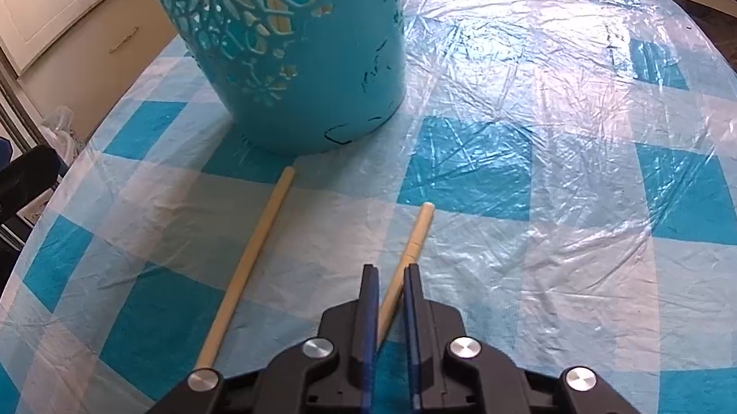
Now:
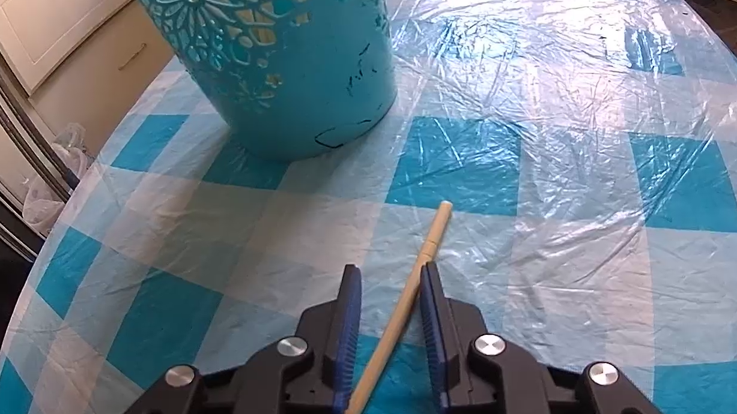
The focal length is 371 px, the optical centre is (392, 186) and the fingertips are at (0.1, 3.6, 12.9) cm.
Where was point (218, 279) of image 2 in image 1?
[222, 277]
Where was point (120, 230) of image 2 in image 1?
[115, 221]
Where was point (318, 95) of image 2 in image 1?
[332, 90]
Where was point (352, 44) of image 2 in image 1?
[371, 39]
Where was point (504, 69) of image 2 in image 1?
[514, 73]
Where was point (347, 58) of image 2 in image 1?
[364, 53]
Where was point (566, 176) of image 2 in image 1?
[576, 183]
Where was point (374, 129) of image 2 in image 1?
[383, 126]
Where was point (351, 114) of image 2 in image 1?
[363, 111]
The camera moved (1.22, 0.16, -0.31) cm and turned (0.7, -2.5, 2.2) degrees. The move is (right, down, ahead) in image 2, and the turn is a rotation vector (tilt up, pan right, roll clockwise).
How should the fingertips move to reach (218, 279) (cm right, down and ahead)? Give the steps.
Same point in image 1: (222, 277)
Lens distortion: too large to triangulate
Depth by eye ≈ 14.5 cm
Right of the camera ≈ -7.6 cm
Down from the camera ≈ 4.0 cm
From the fingertips = (right, down, depth) − fingertips = (-7.6, 4.0, 14.5) − (0.1, 3.6, 12.9) = (-7.7, 0.4, 1.6) cm
Would closing now pinch that exact spot? no
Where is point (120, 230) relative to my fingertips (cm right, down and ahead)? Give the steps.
Same point in image 1: (115, 221)
Lens distortion: noticeable, but triangulation still works here
With the camera's turn undone = (115, 221) rotated by (-0.7, 2.5, -2.2) degrees = (141, 234)
Parallax in x = 141 − 120 = 21 px
Pixels from centre = 141 − 392 = -251 px
Depth = (focal length × move right − pixels from centre × move ahead) ÷ parallax = (371 × 1.22 − (-251) × (-0.31)) ÷ 21 = (452.62 − 77.81) ÷ 21 = 374.81 ÷ 21 = 17.8 cm
Right of the camera ≈ -16.4 cm
Down from the camera ≈ 2.6 cm
From the fingertips = (right, down, depth) − fingertips = (-16.4, 2.6, 17.8) − (0.1, 3.6, 12.9) = (-16.5, -1.0, 4.9) cm
Would closing now pinch that exact spot? no
